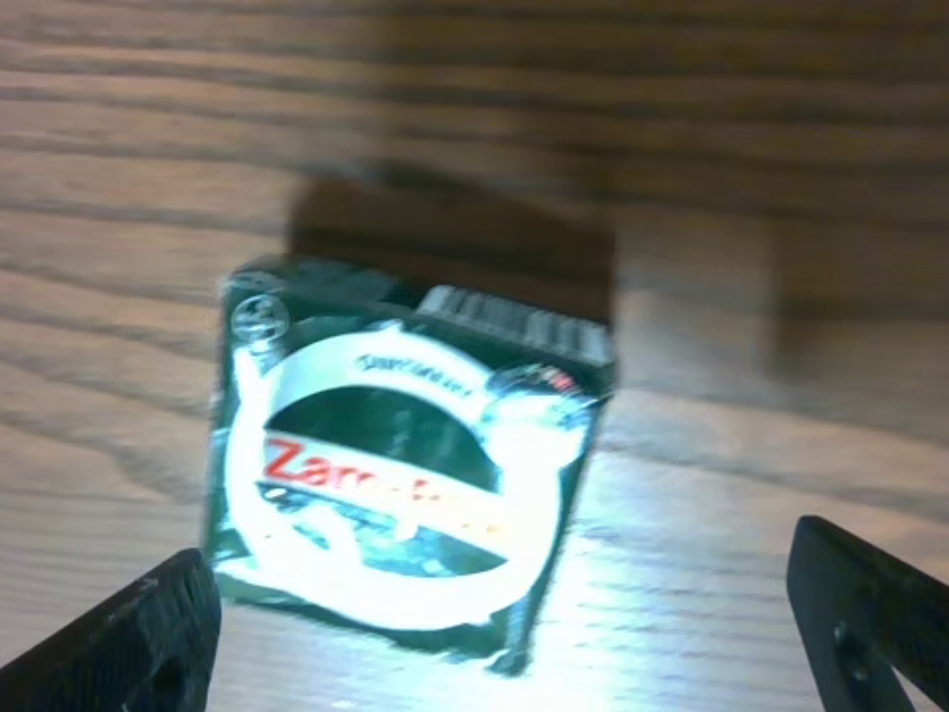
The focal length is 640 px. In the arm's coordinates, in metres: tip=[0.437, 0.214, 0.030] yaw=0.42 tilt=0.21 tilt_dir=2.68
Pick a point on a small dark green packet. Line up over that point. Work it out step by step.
Small dark green packet: pixel (400, 475)
Where the gripper would land: (481, 588)
Gap right in the picture: about -0.012 m
Gap up in the picture: about 0.018 m
Picture right, in the arm's axes = (cos(yaw), sin(yaw)) = (cos(0.42), sin(0.42)) = (0.913, 0.408)
Picture up, in the arm's axes = (-sin(yaw), cos(yaw)) = (-0.408, 0.913)
Move = gap right * picture right + gap up * picture up = -0.012 * (0.913, 0.408) + 0.018 * (-0.408, 0.913) = (-0.018, 0.012) m
Goal = tip + move = (0.437, 0.214) + (-0.018, 0.012) = (0.419, 0.226) m
Distance to move = sqrt((-0.018)^2 + 0.012^2) = 0.022 m
Already lined up (within 0.02 m)? 0.022 >= 0.02, so no
